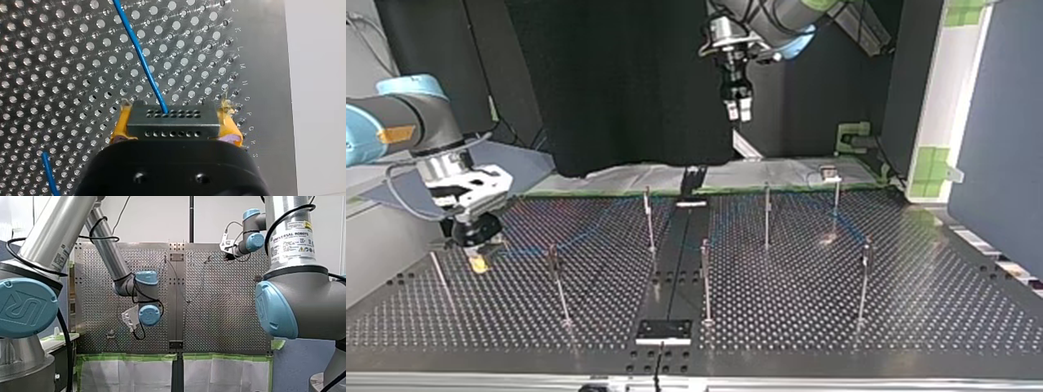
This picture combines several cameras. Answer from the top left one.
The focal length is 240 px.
distance camera the point at (197, 92)
Answer in inches.
Answer: ~11.5 in.
Now find how far the point at (300, 172) is from the point at (47, 181). Answer in inches.
Answer: ~14.2 in.
Straight-line distance, the point at (188, 20) to the point at (197, 92) (inches)?
Answer: ~3.3 in.
is the point at (300, 172) further away than 30 in from cam
Answer: No.
